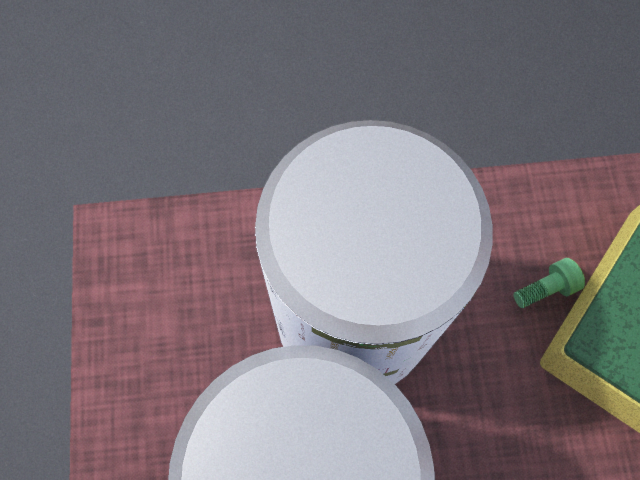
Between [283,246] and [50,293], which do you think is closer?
[283,246]

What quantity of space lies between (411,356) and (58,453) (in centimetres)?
93.7

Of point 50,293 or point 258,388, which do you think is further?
point 50,293

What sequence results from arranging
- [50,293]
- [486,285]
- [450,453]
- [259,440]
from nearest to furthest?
[259,440] → [450,453] → [486,285] → [50,293]

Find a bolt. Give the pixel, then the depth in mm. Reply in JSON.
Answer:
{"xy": [556, 281], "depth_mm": 301}

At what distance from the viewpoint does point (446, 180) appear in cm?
19.6

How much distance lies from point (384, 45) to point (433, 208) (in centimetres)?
110.9

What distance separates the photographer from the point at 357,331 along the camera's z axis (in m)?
0.184

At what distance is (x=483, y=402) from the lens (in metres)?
0.296

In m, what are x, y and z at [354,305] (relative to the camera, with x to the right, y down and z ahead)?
(0.009, 0.017, 0.184)

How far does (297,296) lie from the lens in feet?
0.609

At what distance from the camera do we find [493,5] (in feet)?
4.182

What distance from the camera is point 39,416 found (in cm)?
103.7

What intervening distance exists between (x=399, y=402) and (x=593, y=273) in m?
0.170

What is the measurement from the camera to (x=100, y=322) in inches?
12.07

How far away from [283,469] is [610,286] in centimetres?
16.3

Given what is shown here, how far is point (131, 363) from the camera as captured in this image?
30.1cm

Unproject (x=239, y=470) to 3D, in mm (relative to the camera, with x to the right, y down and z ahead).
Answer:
(-20, 56, 171)
